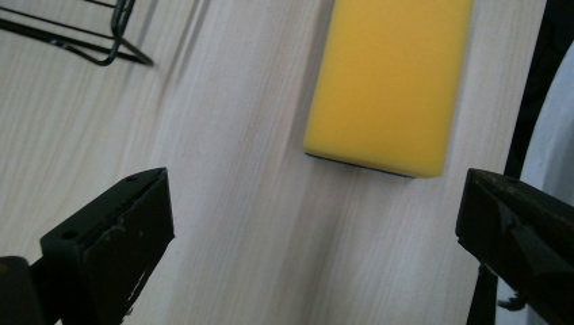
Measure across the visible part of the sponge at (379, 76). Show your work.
Real span ≈ 6.6 cm
Edges: (320, 66), (456, 91)
Span in the image = √((456 − 320)² + (91 − 66)²) = 138 px
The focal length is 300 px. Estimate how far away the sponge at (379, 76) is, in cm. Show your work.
Depth = focal length × real span / span in the image = 300 × 6.6 / 138 = 14.3 cm
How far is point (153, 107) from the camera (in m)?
0.19
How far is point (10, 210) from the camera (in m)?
0.19
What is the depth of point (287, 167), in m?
0.18
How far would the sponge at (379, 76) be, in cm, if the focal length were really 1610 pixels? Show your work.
Depth = focal length × real span / span in the image = 1610 × 6.6 / 138 = 77.0 cm
